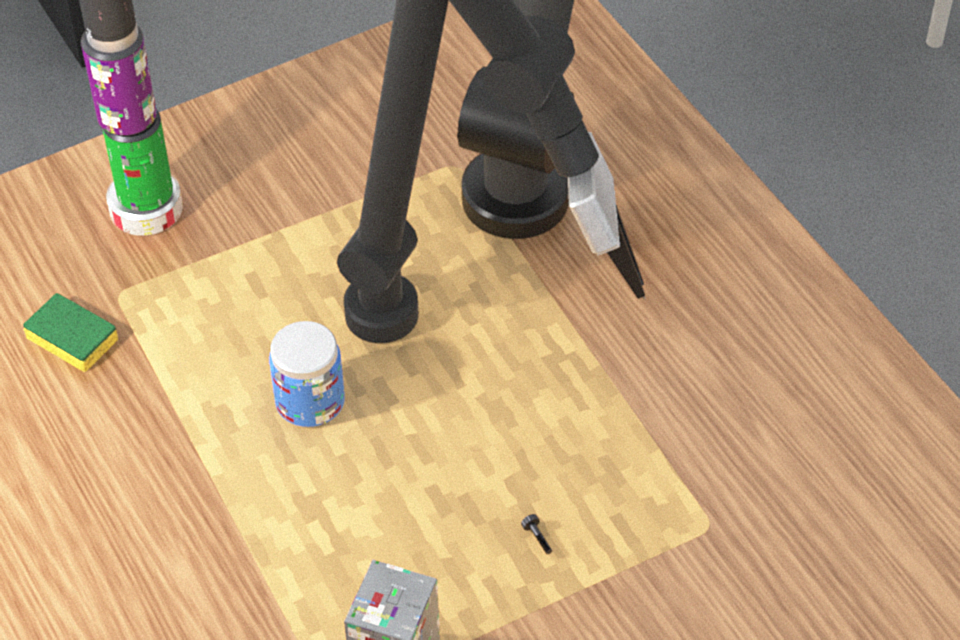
Is it the case that the jar at column 307, row 374 lies farther from the camera than point column 580, row 81?
A) Yes B) No
B
Determine whether point column 100, row 277 is positioned at a distance of less than 1 meter from the camera.
A) No B) Yes
A
How far from the can at column 140, row 167 is point column 100, row 277?
A) 0.05 meters B) 0.14 meters C) 0.08 meters
B
How far from the camera would you say the bolt at column 532, row 526 is?
A) 4.24 meters B) 17.13 meters C) 2.11 meters D) 8.53 meters
C
Can you see whether the can at column 140, row 167 or point column 559, row 47 is farther from the camera?
A) point column 559, row 47 B) the can at column 140, row 167
B
Point column 580, row 81 to point column 146, row 135, how far?
A) 1.86 meters B) 1.03 meters C) 0.57 meters
C
If I'm looking through this camera, how far away is point column 146, row 135?
A) 4.92 meters B) 7.25 meters C) 2.27 meters D) 3.34 meters
C
Camera distance of point column 84, row 362?
A) 5.70 meters B) 2.25 meters C) 3.58 meters D) 9.09 meters
B
